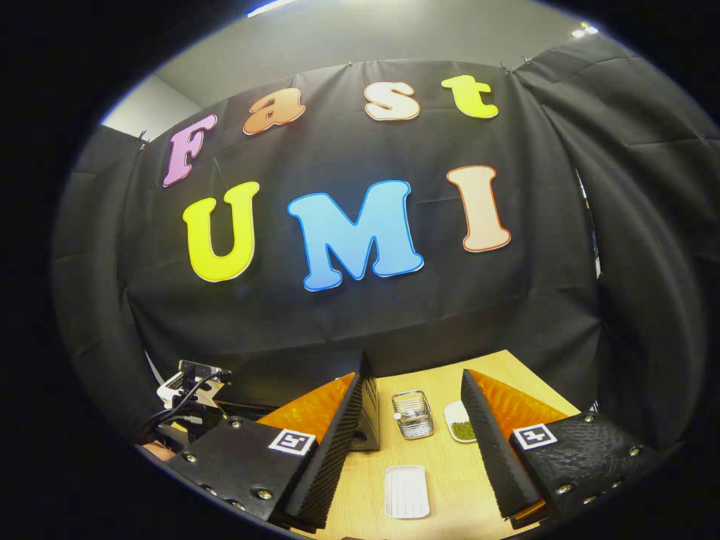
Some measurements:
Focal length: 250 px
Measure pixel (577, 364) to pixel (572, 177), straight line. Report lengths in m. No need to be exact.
0.79
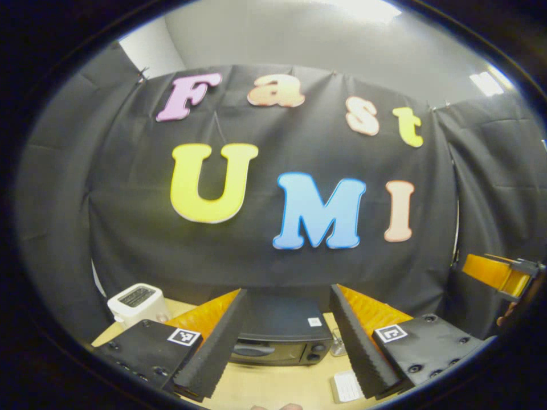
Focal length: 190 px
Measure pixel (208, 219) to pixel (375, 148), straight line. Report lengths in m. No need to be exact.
0.63
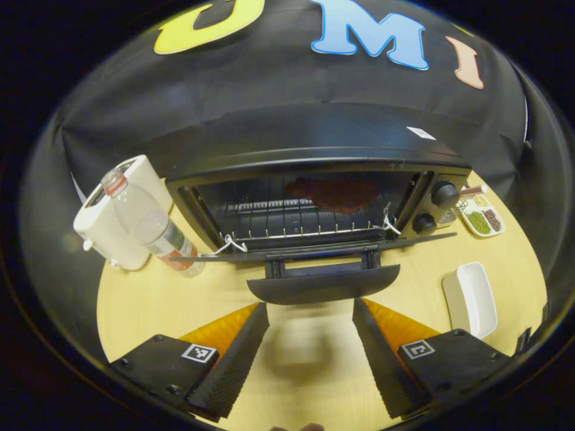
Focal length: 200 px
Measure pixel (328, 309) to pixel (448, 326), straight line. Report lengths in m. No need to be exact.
0.19
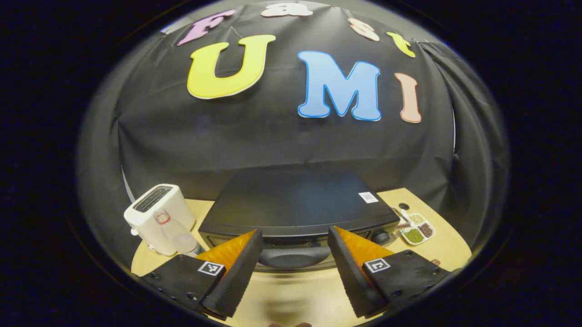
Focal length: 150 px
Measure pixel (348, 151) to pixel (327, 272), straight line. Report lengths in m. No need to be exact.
0.46
